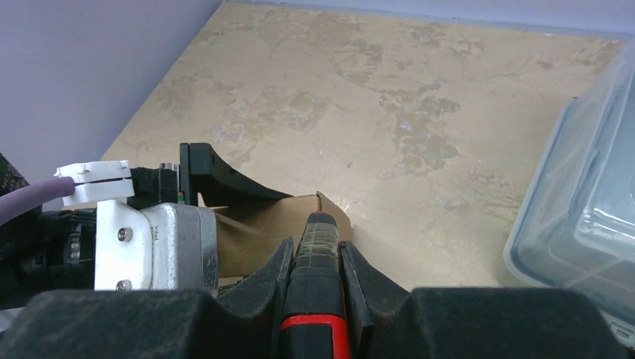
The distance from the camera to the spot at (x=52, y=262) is 182 millimetres.
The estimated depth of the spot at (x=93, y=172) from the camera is 115 millimetres.
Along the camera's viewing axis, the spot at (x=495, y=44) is 541 millimetres out.
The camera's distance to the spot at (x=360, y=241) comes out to 442 millimetres.
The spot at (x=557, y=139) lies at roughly 325 millimetres from the camera.
